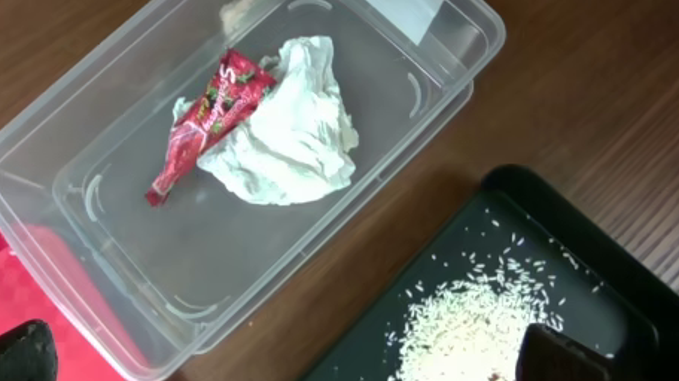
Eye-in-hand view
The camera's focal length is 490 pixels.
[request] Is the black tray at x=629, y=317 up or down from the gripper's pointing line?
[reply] For pointing at the black tray at x=629, y=317, the required vertical shift in the end effector's frame is down.
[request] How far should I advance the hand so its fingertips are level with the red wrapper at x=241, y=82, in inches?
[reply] Moving straight along its axis, the tool tip reaches the level of the red wrapper after 11.9 in.
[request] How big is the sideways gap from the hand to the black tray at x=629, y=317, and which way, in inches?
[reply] The sideways correction needed to align the end effector with the black tray is 10.2 in right.
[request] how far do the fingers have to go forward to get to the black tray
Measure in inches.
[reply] Along the tool axis, the black tray sits beyond the tool tip by 8.4 in.
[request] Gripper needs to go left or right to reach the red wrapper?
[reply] For alignment with the red wrapper, the direction of travel is left.
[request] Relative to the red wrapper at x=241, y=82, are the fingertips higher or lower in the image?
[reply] The fingertips are lower in the image.
